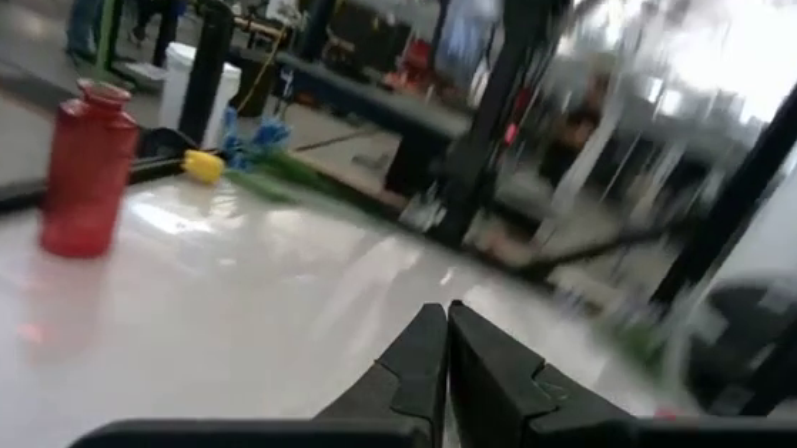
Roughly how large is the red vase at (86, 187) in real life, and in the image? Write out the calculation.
True size ~ 13.7 cm
Opposite edges: (75, 256), (104, 84)
Size in pixels = sqrt((104 - 75)**2 + (256 - 84)**2) = 174 px
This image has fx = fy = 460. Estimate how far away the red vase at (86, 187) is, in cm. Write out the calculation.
Depth = focal length * true size / size in pixels = 460 * 13.7 / 174 = 36.2 cm
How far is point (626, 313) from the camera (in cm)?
72.7
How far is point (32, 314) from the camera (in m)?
0.305
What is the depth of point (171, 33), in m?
4.331
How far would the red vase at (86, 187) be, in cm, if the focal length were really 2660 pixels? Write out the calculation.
Depth = focal length * true size / size in pixels = 2660 * 13.7 / 174 = 209.4 cm
